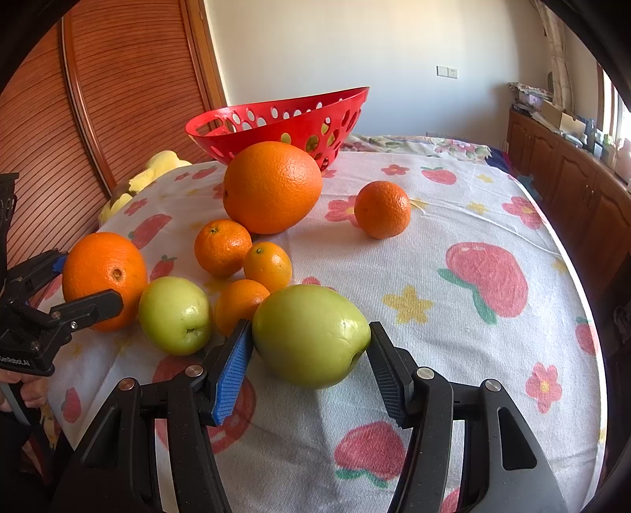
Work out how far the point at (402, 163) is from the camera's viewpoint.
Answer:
Approx. 30.0cm.
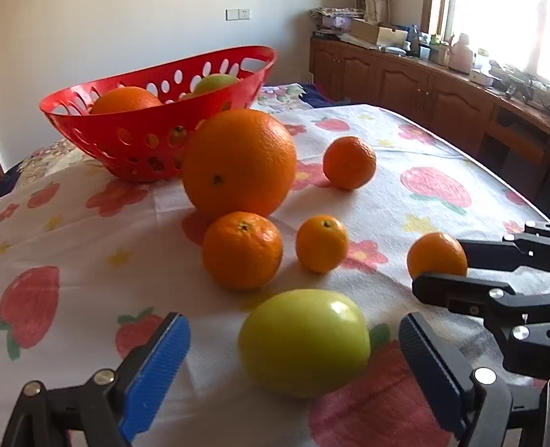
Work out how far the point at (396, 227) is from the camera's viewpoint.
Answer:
Approx. 21.2cm.
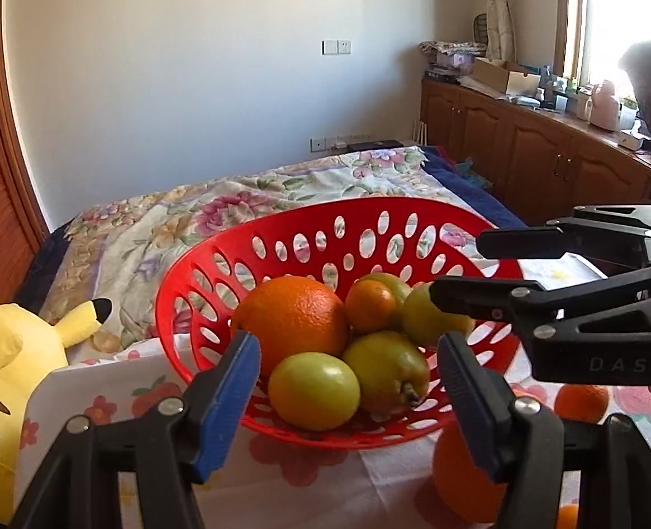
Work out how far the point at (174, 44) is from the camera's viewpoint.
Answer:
Approx. 138.9cm.
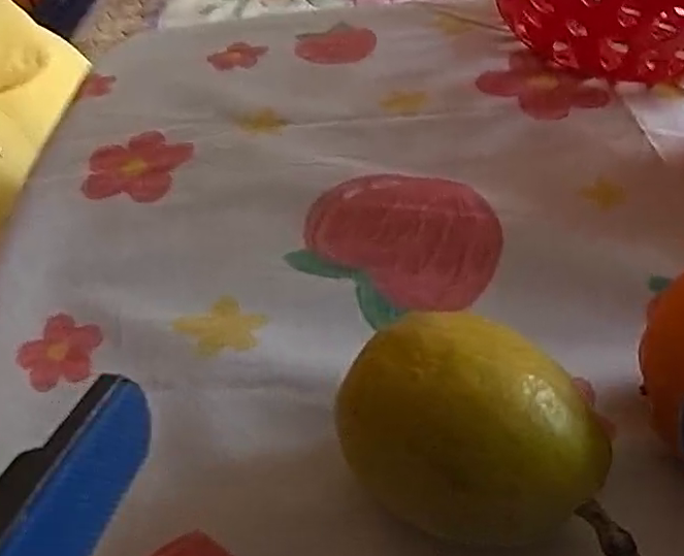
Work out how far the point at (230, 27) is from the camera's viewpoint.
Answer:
Approx. 39.0cm.
